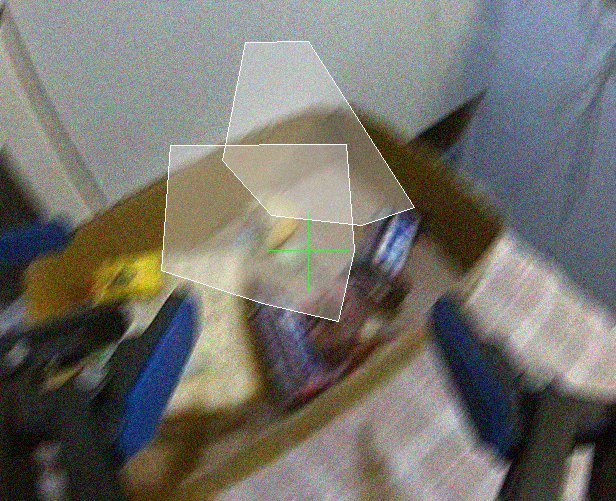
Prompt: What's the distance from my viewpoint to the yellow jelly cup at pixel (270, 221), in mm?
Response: 256 mm

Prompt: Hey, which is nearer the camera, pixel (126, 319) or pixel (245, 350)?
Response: pixel (126, 319)

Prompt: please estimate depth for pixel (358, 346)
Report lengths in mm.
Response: 173 mm

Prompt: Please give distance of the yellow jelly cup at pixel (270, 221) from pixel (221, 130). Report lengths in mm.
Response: 111 mm

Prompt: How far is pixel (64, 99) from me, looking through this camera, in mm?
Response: 207 mm

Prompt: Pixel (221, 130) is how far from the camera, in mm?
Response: 313 mm

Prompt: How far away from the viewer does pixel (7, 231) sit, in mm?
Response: 147 mm

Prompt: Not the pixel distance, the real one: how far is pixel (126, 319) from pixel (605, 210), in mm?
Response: 678 mm

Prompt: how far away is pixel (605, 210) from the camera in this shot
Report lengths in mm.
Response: 501 mm

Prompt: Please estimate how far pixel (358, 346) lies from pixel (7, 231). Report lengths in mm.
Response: 179 mm

